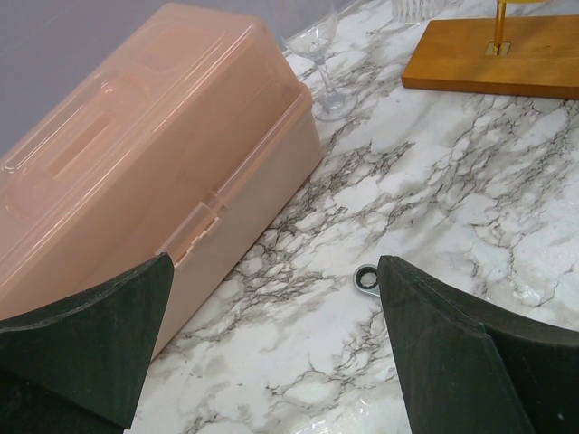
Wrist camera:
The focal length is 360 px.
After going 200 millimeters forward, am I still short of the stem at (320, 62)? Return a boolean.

true

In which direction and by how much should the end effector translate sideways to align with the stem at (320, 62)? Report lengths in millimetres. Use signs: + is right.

46

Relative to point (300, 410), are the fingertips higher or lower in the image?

higher

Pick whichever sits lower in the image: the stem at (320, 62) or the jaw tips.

the jaw tips

